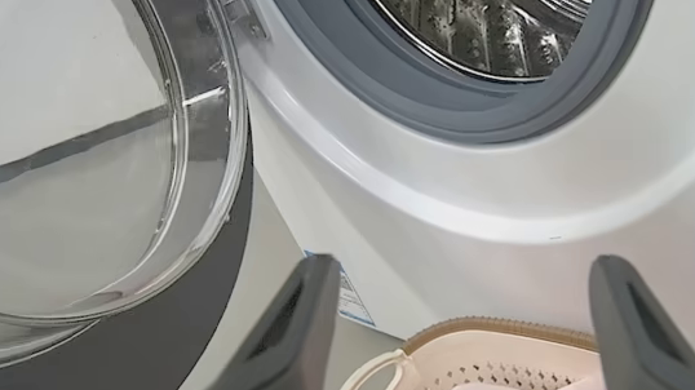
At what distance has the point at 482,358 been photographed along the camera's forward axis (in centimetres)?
54.0

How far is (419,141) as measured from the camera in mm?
513

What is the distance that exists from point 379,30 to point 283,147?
0.533 ft

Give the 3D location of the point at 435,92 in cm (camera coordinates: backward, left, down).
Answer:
(-49.1, -7.0, -8.0)

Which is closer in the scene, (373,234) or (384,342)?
(373,234)

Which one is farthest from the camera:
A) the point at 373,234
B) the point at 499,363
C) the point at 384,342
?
the point at 384,342

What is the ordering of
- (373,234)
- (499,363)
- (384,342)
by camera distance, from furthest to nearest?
(384,342)
(373,234)
(499,363)

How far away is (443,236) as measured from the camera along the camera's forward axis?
0.534 m

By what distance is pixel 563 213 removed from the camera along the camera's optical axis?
440 millimetres

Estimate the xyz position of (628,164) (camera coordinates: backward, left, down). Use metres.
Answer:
(-0.375, -0.175, -0.019)

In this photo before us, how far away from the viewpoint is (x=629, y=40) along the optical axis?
1.087 ft

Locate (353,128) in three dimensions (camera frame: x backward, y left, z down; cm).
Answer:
(-56.0, -0.6, -5.8)

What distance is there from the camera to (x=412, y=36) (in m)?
0.538

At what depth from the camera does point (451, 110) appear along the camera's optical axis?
0.469m

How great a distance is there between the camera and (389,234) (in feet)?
1.949

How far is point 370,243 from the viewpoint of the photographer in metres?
0.629

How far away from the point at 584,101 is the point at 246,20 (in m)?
0.312

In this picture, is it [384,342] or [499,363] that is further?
[384,342]

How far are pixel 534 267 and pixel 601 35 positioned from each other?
0.202m

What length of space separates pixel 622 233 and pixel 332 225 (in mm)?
334

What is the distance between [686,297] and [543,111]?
0.151 metres

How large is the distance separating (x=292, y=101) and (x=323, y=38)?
9.3cm
